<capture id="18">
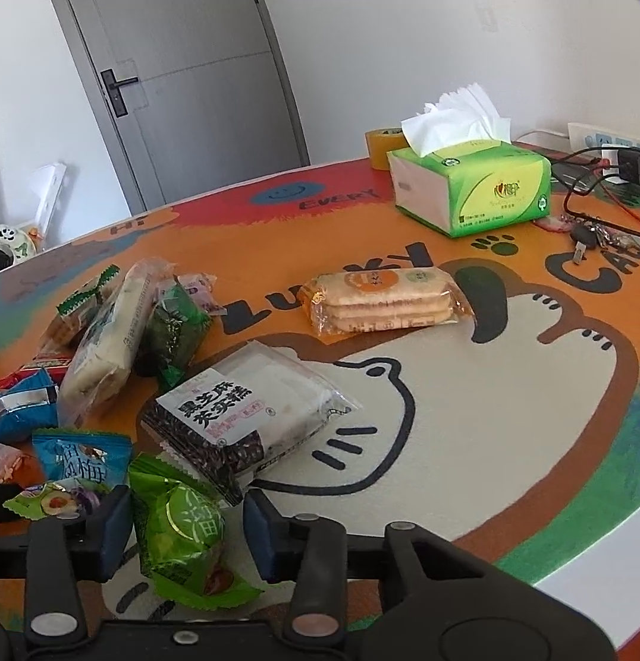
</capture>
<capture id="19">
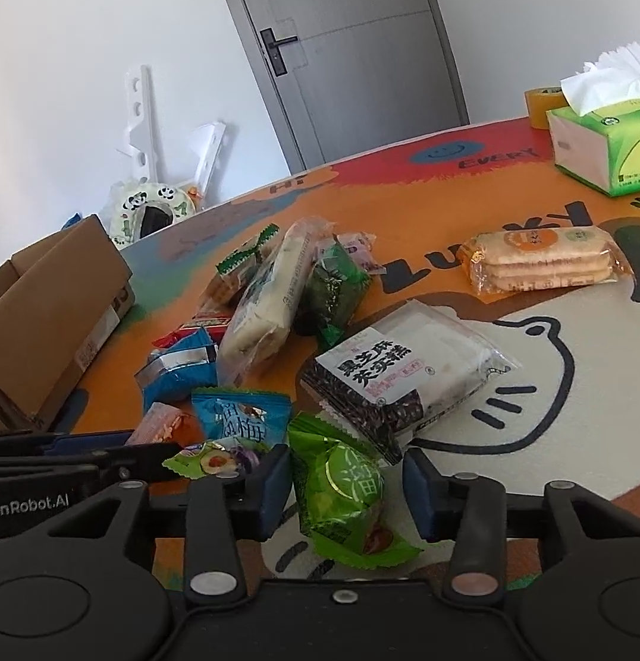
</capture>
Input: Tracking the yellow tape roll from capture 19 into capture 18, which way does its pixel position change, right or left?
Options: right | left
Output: left
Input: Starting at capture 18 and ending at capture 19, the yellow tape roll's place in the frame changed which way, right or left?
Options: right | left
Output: right
